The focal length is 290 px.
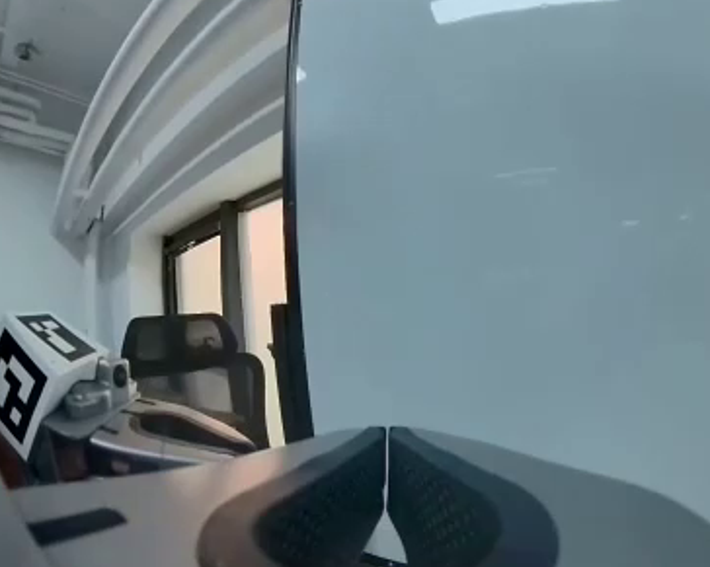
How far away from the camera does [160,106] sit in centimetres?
106.2

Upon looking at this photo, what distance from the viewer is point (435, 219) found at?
254mm

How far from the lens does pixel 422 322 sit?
259 mm

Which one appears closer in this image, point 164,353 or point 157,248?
point 164,353

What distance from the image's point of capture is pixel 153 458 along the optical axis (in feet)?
0.482

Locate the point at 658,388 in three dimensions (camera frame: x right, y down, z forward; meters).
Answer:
(0.234, 0.083, 0.151)

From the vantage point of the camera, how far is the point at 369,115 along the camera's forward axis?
29.3 cm

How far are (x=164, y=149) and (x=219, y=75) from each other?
2.275 feet

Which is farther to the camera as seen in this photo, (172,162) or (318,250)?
(172,162)

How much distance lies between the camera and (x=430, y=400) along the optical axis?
0.827 ft

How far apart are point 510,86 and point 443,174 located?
10.6 cm

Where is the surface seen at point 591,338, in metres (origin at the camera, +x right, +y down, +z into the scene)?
(0.183, 0.043, 0.184)

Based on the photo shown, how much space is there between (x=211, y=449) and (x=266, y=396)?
97.5cm

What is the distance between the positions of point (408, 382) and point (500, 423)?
0.091 metres

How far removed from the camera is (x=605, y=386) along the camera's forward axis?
17.5cm

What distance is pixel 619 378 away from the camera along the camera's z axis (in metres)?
0.170

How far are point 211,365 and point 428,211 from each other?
0.950m

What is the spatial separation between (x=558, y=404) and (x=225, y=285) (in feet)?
5.516

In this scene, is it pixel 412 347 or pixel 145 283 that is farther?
pixel 145 283

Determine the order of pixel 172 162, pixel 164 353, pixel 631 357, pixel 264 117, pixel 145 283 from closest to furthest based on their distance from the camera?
pixel 631 357 → pixel 164 353 → pixel 264 117 → pixel 172 162 → pixel 145 283

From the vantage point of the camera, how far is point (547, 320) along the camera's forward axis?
0.666 ft

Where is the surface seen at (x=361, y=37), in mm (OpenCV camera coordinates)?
(0, -302, 304)

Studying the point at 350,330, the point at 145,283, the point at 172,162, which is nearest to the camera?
the point at 350,330
